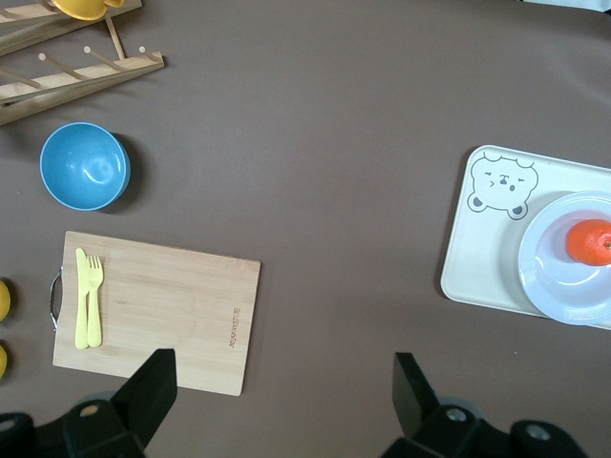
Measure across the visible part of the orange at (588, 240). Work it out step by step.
Actual size ≈ 7.2 cm
Opposite edges: (588, 219), (588, 264)
Apparent size = 264 − 219 = 45 px
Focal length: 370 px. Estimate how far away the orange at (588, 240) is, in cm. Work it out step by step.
Depth = focal length × actual size ÷ apparent size = 370 × 7.2 ÷ 45 = 59.2 cm
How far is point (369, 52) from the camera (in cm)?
60.2
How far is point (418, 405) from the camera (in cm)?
11.5
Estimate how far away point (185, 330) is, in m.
0.63
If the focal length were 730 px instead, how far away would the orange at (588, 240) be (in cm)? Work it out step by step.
Depth = focal length × actual size ÷ apparent size = 730 × 7.2 ÷ 45 = 116.8 cm
